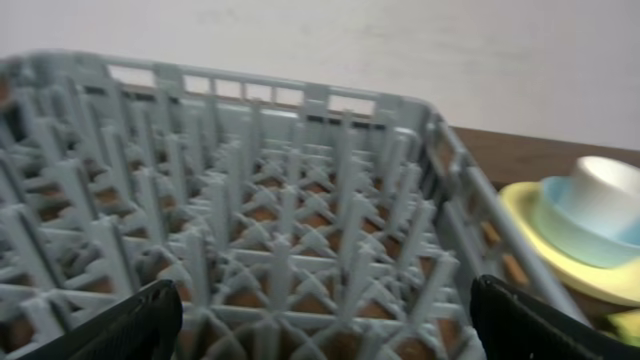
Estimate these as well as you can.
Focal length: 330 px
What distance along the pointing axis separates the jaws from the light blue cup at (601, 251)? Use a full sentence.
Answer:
Along the gripper's pointing direction, the light blue cup at (601, 251) lies ahead of the fingertips by 18.8 centimetres.
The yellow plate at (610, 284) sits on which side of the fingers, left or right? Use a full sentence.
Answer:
To center on the yellow plate at (610, 284), the arm must translate right.
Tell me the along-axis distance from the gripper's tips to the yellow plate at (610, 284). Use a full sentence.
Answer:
The fingertips would draw even with the yellow plate at (610, 284) after a forward move of 17.4 centimetres.
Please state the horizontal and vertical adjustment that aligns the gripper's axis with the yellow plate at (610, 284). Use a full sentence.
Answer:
It's 28.9 centimetres right and 16.4 centimetres down in the gripper's frame.
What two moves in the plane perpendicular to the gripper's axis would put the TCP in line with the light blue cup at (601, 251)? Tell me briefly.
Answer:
Move 28.0 centimetres right and 13.4 centimetres down.
